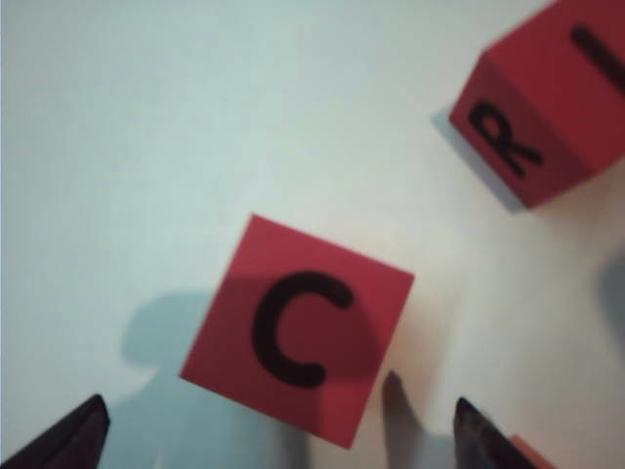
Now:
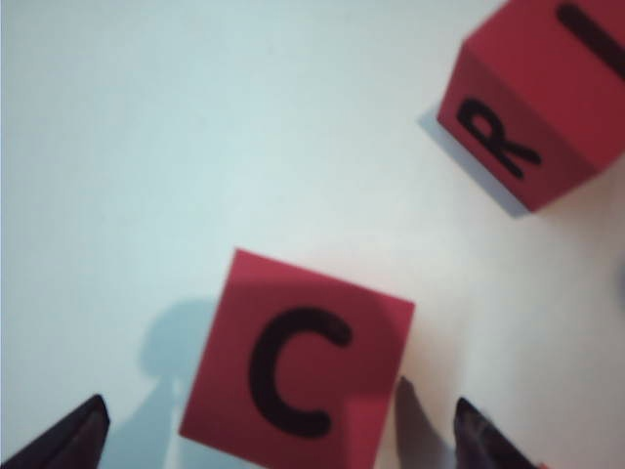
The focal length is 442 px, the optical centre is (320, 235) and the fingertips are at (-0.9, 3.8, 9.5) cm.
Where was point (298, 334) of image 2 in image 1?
[302, 295]
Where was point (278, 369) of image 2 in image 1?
[280, 325]
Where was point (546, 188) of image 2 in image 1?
[544, 187]
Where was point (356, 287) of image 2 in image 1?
[361, 257]
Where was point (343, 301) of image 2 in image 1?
[347, 268]
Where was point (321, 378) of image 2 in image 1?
[320, 335]
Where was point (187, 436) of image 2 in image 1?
[188, 379]
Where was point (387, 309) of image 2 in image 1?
[388, 278]
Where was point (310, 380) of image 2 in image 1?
[309, 336]
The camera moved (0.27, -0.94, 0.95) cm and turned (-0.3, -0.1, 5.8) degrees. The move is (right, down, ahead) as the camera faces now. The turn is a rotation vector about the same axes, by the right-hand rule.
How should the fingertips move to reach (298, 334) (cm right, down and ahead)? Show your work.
In image 1: (302, 295)
Lens distortion: small
Without the rotation = (302, 295) rotated by (0.3, 0.1, -5.8) degrees = (309, 294)
Disparity in y = 294 − 334 = -40 px
Pixels from centre = 294 − 235 = 59 px
Depth = (focal length × move down − pixels from centre × move ahead) ÷ disparity = (442 × (-0.94) − 59 × 0.95) ÷ (-40) = (-415.48 − 56.05) ÷ (-40) = -471.53 ÷ (-40) = 11.8 cm
Right of the camera = (x − centre x) × depth ÷ focal length = (298 − 320) × 11.8 ÷ 442 = -0.6 cm
Down from the camera = (y − centre y) × depth ÷ focal length = (334 − 235) × 11.8 ÷ 442 = 2.6 cm
From the fingertips = (right, down, depth) − fingertips = (-0.6, 2.6, 11.8) − (-0.9, 3.8, 9.5) = (0.3, -1.2, 2.3) cm
Between the fingers? no
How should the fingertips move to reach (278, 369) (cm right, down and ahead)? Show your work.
In image 1: (280, 325)
Lens distortion: small
Without the rotation = (280, 325) rotated by (0.3, 0.1, -5.8) degrees = (290, 326)
Disparity in y = 326 − 369 = -43 px
Pixels from centre = 326 − 235 = 91 px
Depth = (focal length × move down − pixels from centre × move ahead) ÷ disparity = (442 × (-0.94) − 91 × 0.95) ÷ (-43) = (-415.48 − 86.45) ÷ (-43) = -501.93 ÷ (-43) = 11.7 cm
Right of the camera = (x − centre x) × depth ÷ focal length = (278 − 320) × 11.7 ÷ 442 = -1.1 cm
Down from the camera = (y − centre y) × depth ÷ focal length = (369 − 235) × 11.7 ÷ 442 = 3.5 cm
From the fingertips = (right, down, depth) − fingertips = (-1.1, 3.5, 11.7) − (-0.9, 3.8, 9.5) = (-0.2, -0.3, 2.2) cm
Between the fingers? no
